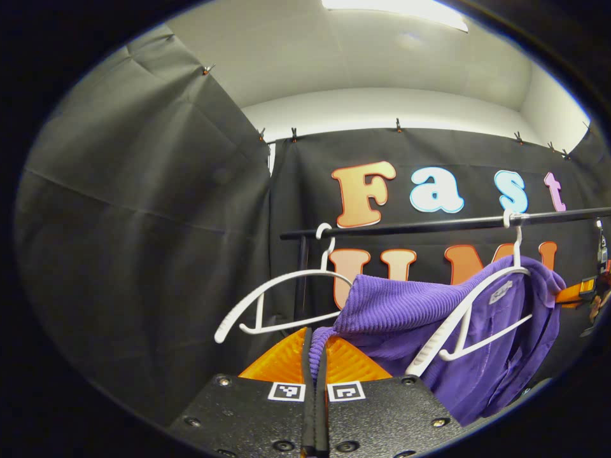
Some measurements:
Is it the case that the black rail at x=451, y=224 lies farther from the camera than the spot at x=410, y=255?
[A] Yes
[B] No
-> B
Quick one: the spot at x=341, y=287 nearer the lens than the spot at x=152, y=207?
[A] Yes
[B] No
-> B
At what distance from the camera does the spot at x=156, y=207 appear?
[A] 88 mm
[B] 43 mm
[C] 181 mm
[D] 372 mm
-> D
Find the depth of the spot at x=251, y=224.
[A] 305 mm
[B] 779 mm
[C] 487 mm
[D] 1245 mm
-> B
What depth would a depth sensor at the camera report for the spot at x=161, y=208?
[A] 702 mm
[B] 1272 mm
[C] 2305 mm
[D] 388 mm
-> D
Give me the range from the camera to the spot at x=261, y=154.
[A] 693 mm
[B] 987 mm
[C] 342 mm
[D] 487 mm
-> B
